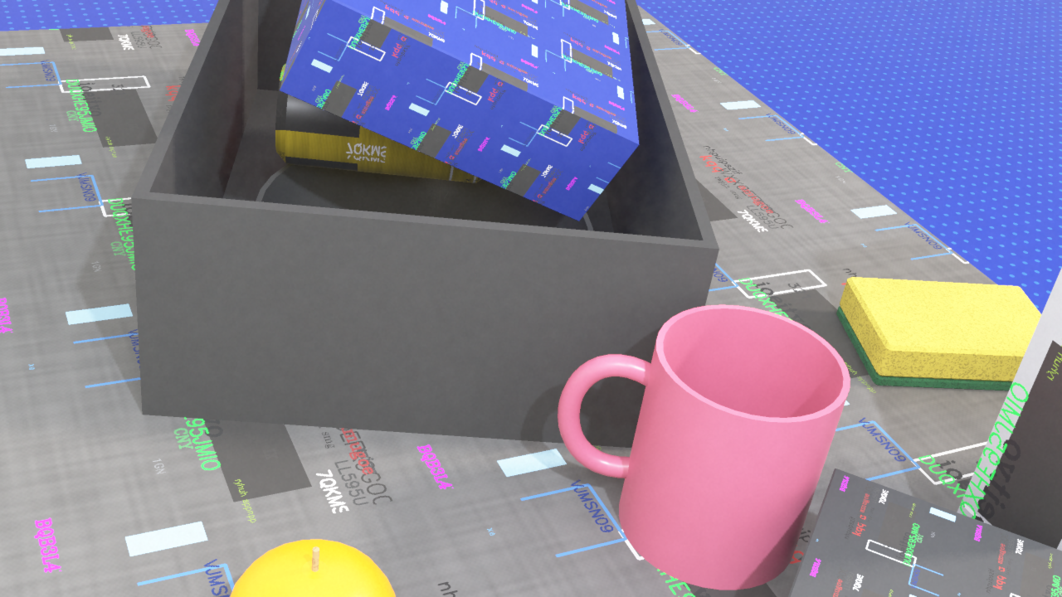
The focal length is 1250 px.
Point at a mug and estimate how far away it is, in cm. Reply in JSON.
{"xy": [711, 458], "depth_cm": 52.0}
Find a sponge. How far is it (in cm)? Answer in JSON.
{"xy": [937, 332], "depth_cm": 71.0}
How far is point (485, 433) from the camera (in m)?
0.621
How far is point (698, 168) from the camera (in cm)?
90.6
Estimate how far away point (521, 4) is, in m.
0.649
